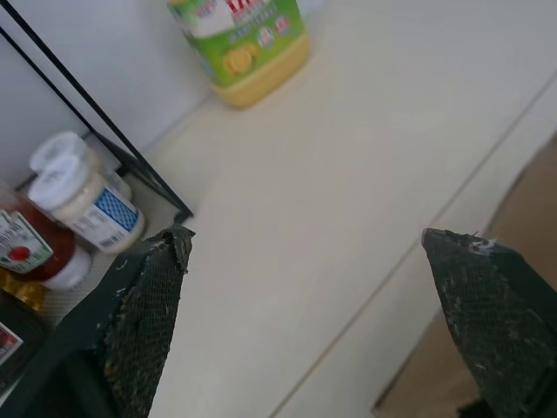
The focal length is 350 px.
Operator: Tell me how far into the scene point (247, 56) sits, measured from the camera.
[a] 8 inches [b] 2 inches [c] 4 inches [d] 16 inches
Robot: [d]
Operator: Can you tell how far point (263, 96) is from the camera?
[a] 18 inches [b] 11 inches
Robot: [a]
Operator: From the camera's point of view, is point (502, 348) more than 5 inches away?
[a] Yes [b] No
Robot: [b]
